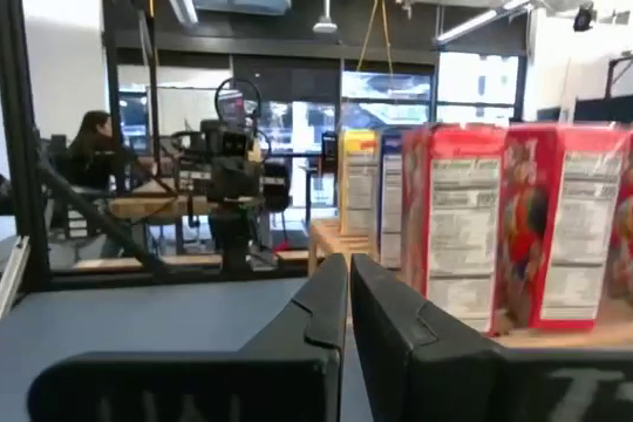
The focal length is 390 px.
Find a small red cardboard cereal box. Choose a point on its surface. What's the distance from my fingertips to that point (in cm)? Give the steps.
Where the fingertips would meet: pixel (355, 274), depth ≈ 10.9 cm
Small red cardboard cereal box: pixel (562, 158), depth ≈ 21.1 cm
Ahead = object depth - fingertip depth = 21.1 - 10.9 = 10.2 cm
Right of the fingertips ≈ 12.5 cm
Down from the fingertips ≈ -4.6 cm
Distance = √(ahead² + right² + down²) = √(10.2² + 12.5² + (-4.6)²) = 16.8 cm
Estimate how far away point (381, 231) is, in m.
0.326
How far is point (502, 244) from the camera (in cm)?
25.0
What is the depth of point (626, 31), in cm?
383.4
